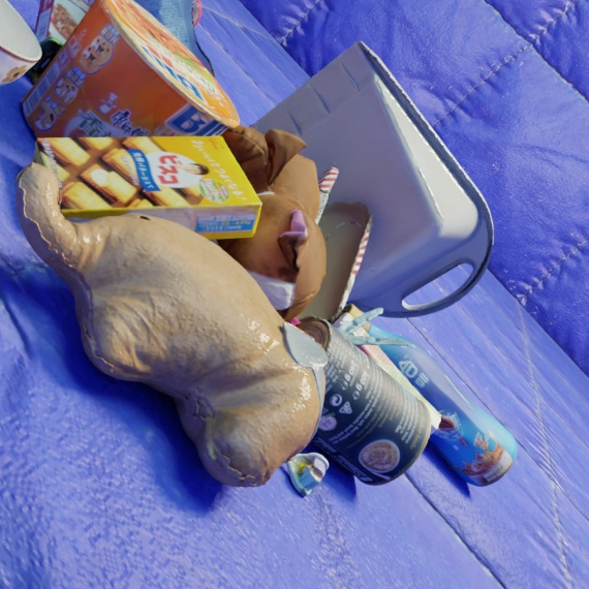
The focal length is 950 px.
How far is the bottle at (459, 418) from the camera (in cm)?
91.1
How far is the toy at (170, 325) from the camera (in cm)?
55.4
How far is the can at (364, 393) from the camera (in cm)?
68.9
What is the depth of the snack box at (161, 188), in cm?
64.6
